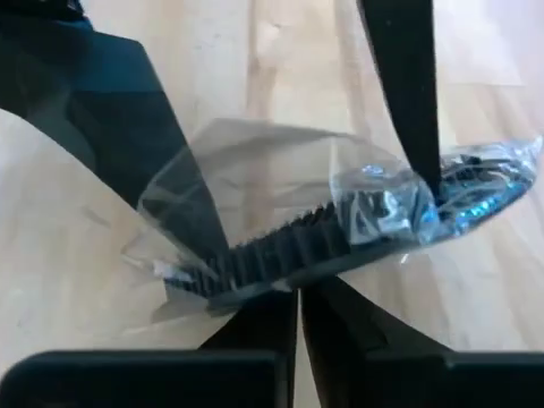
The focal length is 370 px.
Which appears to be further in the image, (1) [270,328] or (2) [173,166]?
(2) [173,166]

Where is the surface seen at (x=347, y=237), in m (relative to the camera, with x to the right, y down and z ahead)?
(0.018, 0.008, 0.086)

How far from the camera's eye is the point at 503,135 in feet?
0.598

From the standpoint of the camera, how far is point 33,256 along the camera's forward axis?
131mm

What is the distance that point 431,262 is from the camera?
0.475ft

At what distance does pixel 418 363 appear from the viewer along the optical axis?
0.042 m

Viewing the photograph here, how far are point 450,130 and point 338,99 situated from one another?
0.056 metres

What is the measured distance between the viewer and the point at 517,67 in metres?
0.210

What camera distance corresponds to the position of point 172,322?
12.4 cm

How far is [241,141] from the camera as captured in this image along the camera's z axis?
16.7cm

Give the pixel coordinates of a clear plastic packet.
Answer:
[391,210]

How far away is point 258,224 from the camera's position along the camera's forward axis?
0.476 feet

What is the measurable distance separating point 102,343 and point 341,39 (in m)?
0.193

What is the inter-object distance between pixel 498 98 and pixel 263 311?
0.189 meters

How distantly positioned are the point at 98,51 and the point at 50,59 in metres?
0.013

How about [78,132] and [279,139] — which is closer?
[78,132]

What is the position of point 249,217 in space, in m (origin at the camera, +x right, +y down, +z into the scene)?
(-0.009, 0.005, 0.147)

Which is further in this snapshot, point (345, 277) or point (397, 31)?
point (345, 277)
